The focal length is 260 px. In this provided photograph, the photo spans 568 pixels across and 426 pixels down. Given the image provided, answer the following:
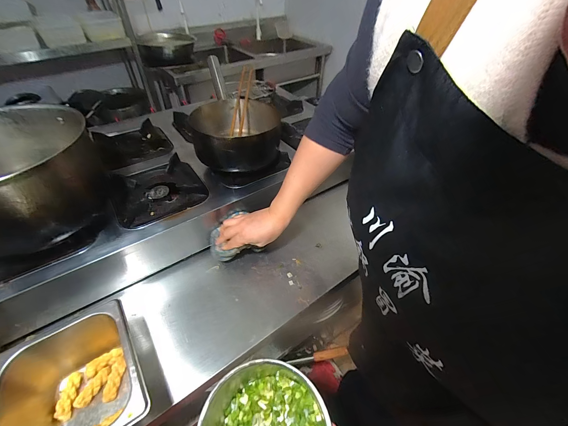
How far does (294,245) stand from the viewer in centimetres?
60.9

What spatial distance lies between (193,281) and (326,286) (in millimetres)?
278

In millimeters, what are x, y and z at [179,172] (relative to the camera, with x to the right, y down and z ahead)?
(-253, -98, 618)

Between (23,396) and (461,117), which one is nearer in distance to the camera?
(461,117)

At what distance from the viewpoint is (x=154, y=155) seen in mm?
667

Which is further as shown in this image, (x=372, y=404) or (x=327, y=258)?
(x=372, y=404)

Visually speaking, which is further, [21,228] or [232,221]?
[232,221]

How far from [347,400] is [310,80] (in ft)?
7.02

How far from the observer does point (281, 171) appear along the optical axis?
2.055 ft

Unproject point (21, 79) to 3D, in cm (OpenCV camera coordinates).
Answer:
(-145.3, -73.9, 139.3)

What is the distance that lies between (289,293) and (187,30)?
7.400 feet

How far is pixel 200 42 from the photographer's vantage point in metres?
1.96

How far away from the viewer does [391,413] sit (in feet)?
2.84

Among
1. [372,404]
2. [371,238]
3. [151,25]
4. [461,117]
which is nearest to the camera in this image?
[461,117]

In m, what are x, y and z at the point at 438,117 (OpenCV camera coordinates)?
(0.107, -0.066, 0.184)

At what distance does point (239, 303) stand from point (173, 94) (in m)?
1.99

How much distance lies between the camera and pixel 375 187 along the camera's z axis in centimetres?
25.0

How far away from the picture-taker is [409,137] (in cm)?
20.4

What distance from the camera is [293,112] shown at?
2.827 ft

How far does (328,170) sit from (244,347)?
1.128 feet

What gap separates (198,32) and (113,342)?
7.382ft

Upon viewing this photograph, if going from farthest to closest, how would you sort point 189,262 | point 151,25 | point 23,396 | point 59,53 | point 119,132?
point 151,25
point 59,53
point 119,132
point 189,262
point 23,396

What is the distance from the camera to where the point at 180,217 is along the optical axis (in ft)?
1.68
